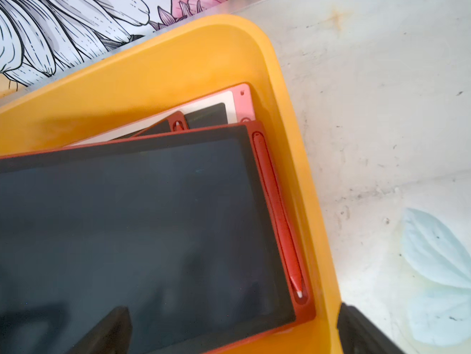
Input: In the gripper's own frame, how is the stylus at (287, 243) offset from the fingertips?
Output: Right by 3.8 centimetres / down by 3.0 centimetres / forward by 7.7 centimetres
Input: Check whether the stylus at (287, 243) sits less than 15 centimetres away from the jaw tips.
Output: Yep
